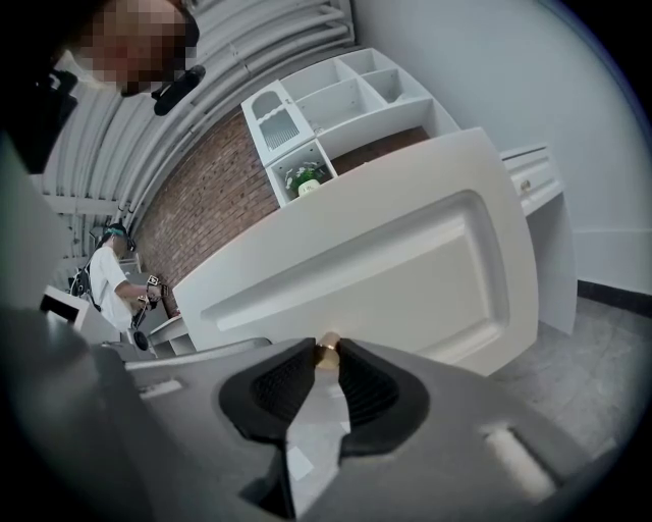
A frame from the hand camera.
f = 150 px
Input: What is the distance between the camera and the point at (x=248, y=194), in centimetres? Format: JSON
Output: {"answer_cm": 106.6}
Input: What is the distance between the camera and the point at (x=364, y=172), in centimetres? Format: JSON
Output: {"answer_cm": 9.8}
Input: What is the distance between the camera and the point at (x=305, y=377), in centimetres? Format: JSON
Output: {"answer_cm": 8.7}
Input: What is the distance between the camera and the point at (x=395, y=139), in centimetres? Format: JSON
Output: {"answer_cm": 83.6}
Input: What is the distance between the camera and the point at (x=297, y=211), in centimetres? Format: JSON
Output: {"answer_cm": 10.7}
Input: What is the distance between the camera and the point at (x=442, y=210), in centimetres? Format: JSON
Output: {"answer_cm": 9.5}
